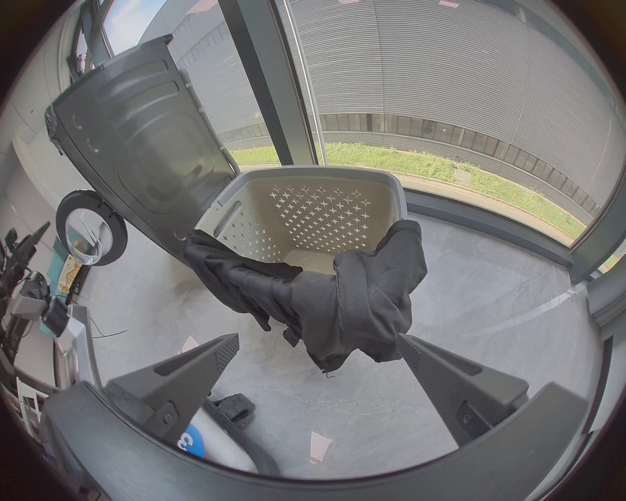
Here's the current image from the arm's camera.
Looking through the camera, the point at column 406, row 283 is about 17 cm away.
The point at column 250, row 197 sits 40 cm from the camera.
Between the point at column 264, row 380 and the point at column 384, row 302, the more distant from the lens is the point at column 264, row 380.
Straight-line distance, the point at column 464, row 285 to the point at column 406, row 283: 48 cm.
The depth of the point at column 428, row 249 is 53 cm.
The depth gap between the point at column 347, row 194 and the farther point at column 464, row 285 is 12 cm.
